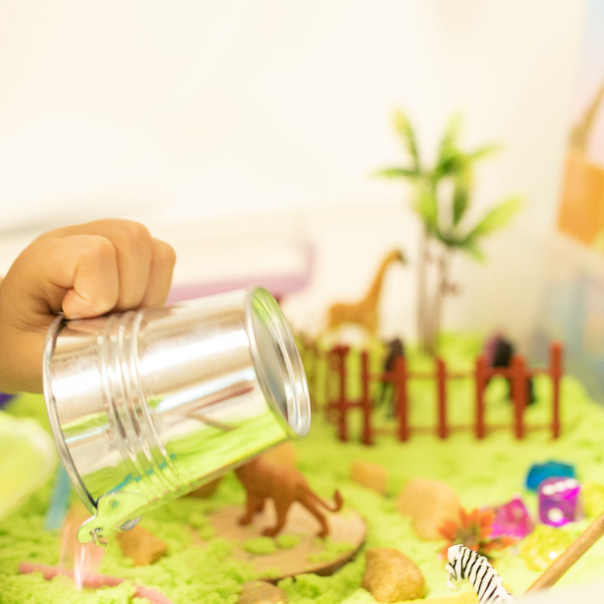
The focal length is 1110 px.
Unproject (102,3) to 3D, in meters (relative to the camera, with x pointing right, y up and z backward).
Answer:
(-0.16, 0.24, -0.89)

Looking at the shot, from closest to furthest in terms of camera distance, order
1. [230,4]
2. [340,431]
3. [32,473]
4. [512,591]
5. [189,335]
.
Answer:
[32,473] → [189,335] → [512,591] → [340,431] → [230,4]

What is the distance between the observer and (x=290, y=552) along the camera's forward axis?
614mm

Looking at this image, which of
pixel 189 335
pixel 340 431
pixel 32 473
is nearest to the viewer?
pixel 32 473

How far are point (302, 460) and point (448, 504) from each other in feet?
0.41

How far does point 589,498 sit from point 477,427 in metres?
0.11

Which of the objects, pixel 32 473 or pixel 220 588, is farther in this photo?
pixel 220 588

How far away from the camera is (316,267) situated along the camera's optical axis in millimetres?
928

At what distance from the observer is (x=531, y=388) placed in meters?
0.81

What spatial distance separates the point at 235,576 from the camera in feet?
1.91

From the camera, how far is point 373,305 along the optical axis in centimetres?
87

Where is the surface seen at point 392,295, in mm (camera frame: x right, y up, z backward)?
(79, 6, -957)

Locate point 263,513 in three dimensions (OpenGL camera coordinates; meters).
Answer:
(-0.02, -0.13, -0.66)

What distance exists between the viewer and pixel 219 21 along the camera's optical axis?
0.93 metres

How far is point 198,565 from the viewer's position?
595mm

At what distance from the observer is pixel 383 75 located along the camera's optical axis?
100cm

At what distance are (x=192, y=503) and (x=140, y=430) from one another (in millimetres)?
231

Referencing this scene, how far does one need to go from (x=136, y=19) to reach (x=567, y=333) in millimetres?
432

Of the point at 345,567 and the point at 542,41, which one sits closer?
the point at 345,567

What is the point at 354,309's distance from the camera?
34.0 inches

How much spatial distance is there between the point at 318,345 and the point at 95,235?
319 mm

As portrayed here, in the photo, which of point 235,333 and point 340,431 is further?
point 340,431

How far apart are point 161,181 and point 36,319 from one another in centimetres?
46
